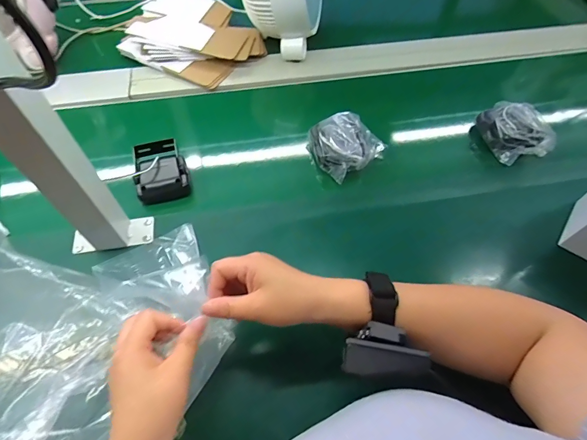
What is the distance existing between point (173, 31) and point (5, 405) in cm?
60.0

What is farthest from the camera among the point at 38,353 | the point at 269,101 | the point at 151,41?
the point at 269,101

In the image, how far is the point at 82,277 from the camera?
404 mm

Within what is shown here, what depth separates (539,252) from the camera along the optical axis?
0.48m

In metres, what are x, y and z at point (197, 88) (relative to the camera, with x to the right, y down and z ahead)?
(-0.170, -0.233, 0.620)

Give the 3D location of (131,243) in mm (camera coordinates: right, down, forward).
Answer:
(-209, 29, 459)

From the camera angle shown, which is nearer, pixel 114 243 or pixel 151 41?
pixel 114 243

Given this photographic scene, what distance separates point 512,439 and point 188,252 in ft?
1.18

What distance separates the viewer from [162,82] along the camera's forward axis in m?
0.63

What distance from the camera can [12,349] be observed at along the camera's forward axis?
37.4 centimetres

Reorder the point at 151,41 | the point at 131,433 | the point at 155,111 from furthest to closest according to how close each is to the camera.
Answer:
the point at 155,111
the point at 151,41
the point at 131,433

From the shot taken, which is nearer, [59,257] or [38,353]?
[38,353]

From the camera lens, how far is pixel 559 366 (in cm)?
29.8

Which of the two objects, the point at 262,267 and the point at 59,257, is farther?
the point at 59,257

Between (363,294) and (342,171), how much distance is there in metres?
0.22

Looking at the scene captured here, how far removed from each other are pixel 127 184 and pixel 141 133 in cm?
68.5

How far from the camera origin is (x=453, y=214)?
52.5 cm

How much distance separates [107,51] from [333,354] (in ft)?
2.67

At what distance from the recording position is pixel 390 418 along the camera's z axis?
0.26m

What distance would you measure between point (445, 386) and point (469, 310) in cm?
7.2

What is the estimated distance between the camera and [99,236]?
0.43m

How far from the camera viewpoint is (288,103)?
813 millimetres

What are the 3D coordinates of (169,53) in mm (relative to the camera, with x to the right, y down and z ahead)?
(-221, -297, 626)
